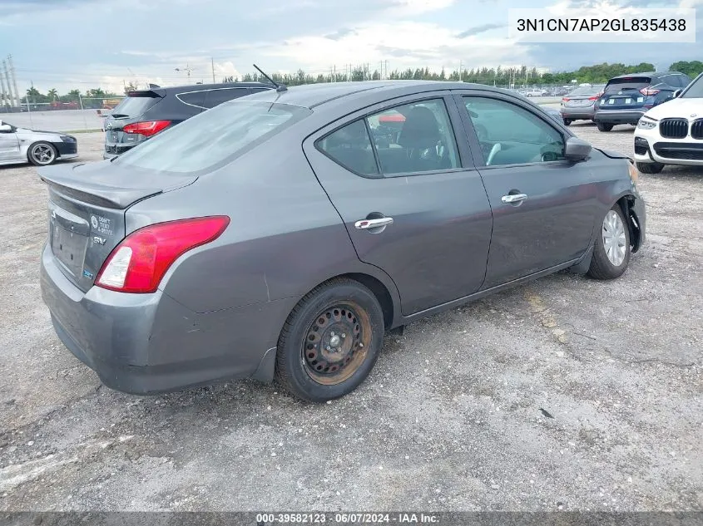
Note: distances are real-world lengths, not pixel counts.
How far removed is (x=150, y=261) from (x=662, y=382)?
278 centimetres

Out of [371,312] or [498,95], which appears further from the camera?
[498,95]

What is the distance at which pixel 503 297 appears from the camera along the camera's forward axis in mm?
4434

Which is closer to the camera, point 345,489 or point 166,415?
point 345,489

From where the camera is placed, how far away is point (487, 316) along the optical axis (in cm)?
411

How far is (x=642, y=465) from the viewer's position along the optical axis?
2516 millimetres

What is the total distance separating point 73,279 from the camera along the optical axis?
2.70 meters

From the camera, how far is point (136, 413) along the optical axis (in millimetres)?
3004

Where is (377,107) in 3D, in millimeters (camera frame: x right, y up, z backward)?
(143, 865, -3164)

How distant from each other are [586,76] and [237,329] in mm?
59154

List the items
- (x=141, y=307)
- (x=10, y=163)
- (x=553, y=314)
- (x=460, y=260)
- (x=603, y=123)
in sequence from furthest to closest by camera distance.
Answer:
1. (x=603, y=123)
2. (x=10, y=163)
3. (x=553, y=314)
4. (x=460, y=260)
5. (x=141, y=307)

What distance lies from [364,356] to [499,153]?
1.61 meters

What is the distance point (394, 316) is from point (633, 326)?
179cm

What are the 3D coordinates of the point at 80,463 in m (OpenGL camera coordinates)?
(-1.25, -0.92, -2.61)

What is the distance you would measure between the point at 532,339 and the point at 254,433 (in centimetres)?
194

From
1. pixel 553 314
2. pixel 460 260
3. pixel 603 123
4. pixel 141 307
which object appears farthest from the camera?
pixel 603 123

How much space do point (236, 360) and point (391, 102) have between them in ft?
5.51

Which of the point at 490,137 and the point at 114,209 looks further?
the point at 490,137

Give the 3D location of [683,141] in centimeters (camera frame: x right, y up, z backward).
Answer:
(504, 184, -863)

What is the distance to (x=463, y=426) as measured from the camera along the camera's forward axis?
111 inches

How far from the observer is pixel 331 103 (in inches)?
121

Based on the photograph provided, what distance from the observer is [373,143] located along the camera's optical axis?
10.2 feet

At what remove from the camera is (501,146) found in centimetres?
373
